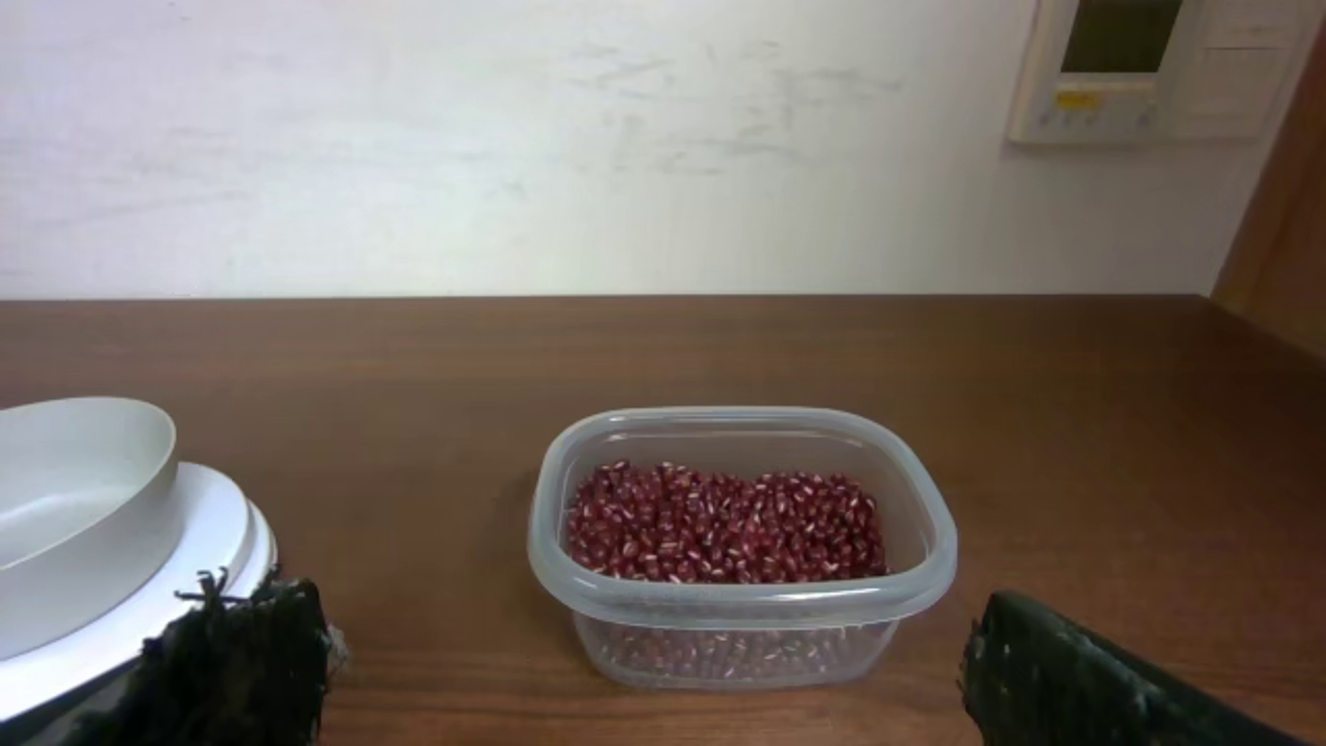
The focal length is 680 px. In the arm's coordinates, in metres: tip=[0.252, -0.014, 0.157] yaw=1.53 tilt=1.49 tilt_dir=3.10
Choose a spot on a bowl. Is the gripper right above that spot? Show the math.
Bowl: pixel (71, 454)
Where the gripper would land: below the picture
Offset right in the picture: about -0.266 m
Offset up in the picture: about 0.177 m
Picture right, in the arm's axes = (cos(yaw), sin(yaw)) = (cos(1.53), sin(1.53)) = (0.041, 0.999)
Picture up, in the arm's axes = (-sin(yaw), cos(yaw)) = (-0.999, 0.041)
Move = offset right * picture right + offset up * picture up = -0.266 * (0.041, 0.999) + 0.177 * (-0.999, 0.041) = (-0.188, -0.258) m
New position = tip + move = (0.252, -0.014) + (-0.188, -0.258) = (0.064, -0.272) m
Length of the move = sqrt((-0.188)^2 + (-0.258)^2) = 0.319 m
Lined up (within 0.02 m)? 0.319 >= 0.02, so no
